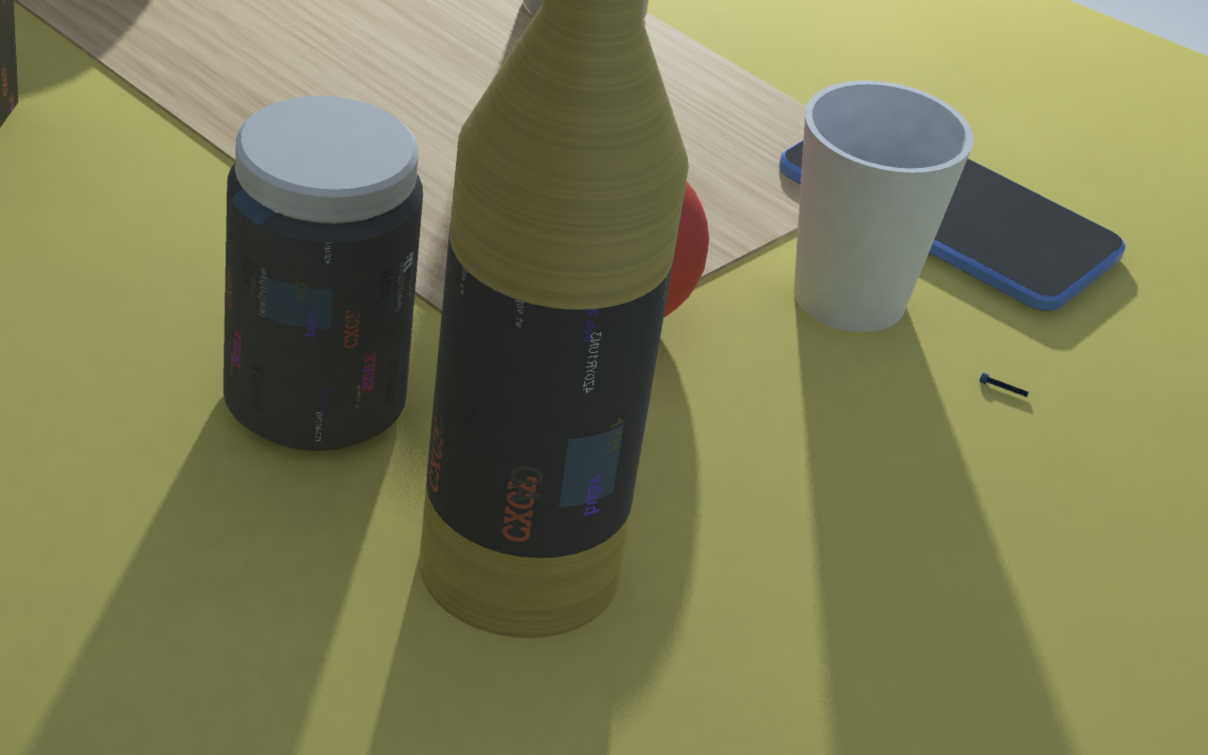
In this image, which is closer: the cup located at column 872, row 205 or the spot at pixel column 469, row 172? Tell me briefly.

The spot at pixel column 469, row 172 is closer to the camera.

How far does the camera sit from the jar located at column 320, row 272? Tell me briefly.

82.9 cm from the camera.

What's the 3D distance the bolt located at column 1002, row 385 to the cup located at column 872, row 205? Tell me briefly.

~10.0 cm

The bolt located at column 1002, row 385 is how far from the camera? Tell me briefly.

That's 97.2 cm.

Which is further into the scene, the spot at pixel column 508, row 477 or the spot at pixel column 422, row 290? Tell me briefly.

I think the spot at pixel column 422, row 290.

